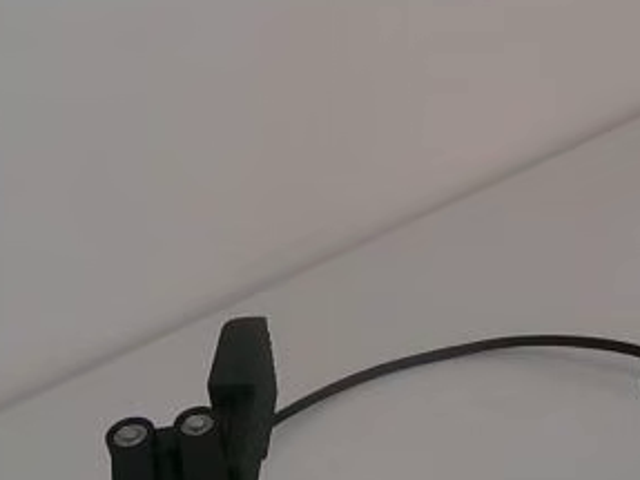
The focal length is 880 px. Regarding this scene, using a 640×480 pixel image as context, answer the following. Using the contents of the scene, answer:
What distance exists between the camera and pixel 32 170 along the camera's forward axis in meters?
0.411

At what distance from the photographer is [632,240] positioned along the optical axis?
0.436 m

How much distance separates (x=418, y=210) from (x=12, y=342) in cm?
22.7

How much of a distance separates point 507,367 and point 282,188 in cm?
15.9

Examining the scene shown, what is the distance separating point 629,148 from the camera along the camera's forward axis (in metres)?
0.526

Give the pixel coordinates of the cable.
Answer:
(456, 351)

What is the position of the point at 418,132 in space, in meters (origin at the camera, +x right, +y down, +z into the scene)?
(0.056, -0.060, 0.494)

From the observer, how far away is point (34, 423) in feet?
1.452

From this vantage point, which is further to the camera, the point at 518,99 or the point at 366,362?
the point at 518,99

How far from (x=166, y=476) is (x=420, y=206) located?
0.379m

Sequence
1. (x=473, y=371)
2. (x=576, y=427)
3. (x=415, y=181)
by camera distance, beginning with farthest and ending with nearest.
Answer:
(x=415, y=181), (x=473, y=371), (x=576, y=427)

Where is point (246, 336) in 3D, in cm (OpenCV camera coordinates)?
(-1.3, 1.8, 16.8)

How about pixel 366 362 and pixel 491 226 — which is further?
pixel 491 226

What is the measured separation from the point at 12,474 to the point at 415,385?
18.9 cm

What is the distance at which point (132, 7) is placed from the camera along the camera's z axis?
40.5 centimetres

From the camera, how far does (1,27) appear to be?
0.385 meters

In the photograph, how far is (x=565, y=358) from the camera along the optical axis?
0.372m

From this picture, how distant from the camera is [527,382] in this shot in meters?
0.365
